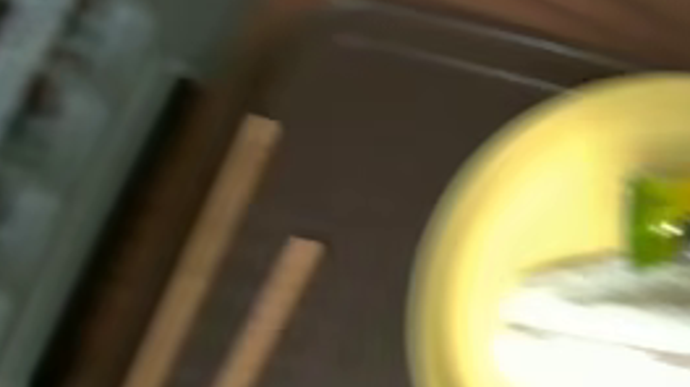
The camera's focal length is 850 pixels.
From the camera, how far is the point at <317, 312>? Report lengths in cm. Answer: 33.4 centimetres
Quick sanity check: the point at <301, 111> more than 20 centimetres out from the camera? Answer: yes
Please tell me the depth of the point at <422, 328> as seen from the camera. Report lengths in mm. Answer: 303 millimetres
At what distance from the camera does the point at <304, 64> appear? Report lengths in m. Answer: 0.375 metres
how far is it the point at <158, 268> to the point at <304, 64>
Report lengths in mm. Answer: 107 millimetres
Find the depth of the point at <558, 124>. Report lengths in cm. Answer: 32.0 centimetres
